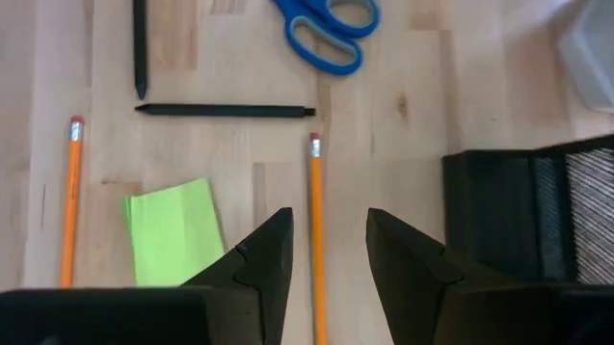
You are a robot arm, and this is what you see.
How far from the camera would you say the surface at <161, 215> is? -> Around 24.7 centimeters.
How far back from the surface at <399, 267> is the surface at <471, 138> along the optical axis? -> Around 18.3 centimeters.
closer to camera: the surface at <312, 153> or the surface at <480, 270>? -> The surface at <480, 270>.
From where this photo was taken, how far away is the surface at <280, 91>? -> Around 26.1 centimeters.
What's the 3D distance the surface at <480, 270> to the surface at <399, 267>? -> Around 2.0 centimeters.
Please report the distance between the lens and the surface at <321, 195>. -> Around 25.4 centimeters.
